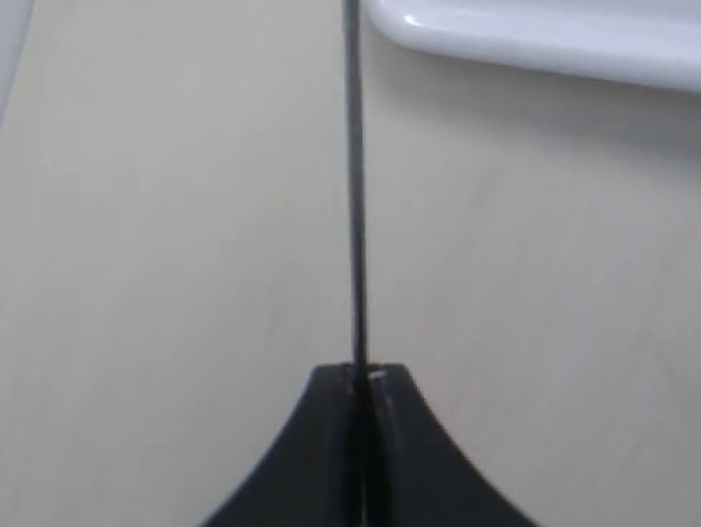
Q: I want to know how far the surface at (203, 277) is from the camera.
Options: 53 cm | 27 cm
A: 27 cm
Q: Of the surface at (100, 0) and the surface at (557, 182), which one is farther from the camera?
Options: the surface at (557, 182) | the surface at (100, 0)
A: the surface at (100, 0)
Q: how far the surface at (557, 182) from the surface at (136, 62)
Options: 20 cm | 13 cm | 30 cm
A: 20 cm
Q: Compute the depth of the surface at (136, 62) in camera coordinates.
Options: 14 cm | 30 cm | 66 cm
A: 30 cm
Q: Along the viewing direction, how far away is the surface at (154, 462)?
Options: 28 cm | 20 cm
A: 28 cm
